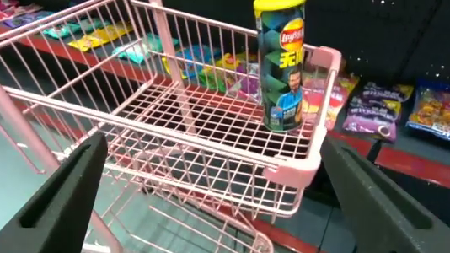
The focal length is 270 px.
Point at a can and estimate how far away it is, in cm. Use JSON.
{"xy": [278, 13], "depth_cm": 35.4}
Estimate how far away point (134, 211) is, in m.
1.069
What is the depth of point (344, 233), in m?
0.883
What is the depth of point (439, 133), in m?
0.569
